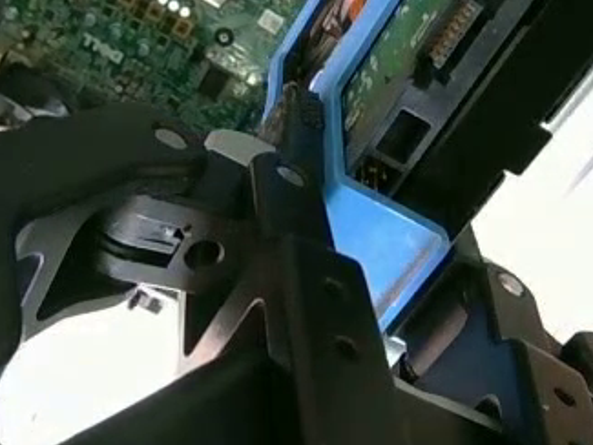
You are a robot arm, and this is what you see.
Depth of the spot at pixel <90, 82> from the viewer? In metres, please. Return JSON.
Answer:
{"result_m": 0.459}
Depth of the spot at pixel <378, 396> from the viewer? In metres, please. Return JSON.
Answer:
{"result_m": 0.077}
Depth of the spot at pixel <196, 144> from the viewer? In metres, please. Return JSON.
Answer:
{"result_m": 0.114}
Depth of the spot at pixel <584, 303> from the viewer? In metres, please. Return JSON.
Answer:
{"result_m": 0.546}
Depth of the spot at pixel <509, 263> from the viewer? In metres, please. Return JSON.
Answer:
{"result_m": 0.530}
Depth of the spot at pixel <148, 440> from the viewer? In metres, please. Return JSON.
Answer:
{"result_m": 0.068}
